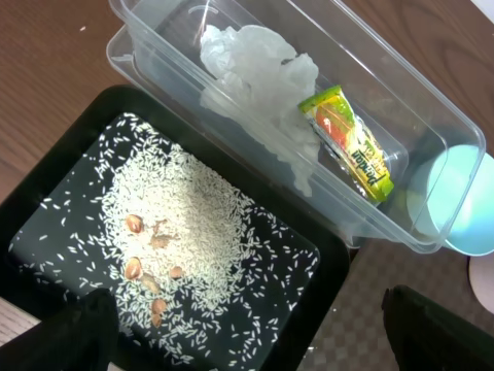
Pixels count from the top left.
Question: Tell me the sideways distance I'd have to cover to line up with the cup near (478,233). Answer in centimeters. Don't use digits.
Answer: Twenty-six centimetres right

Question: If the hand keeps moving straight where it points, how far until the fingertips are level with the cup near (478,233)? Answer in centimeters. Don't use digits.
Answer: Twenty-five centimetres

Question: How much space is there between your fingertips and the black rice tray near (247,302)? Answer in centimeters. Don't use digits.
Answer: Twenty-four centimetres

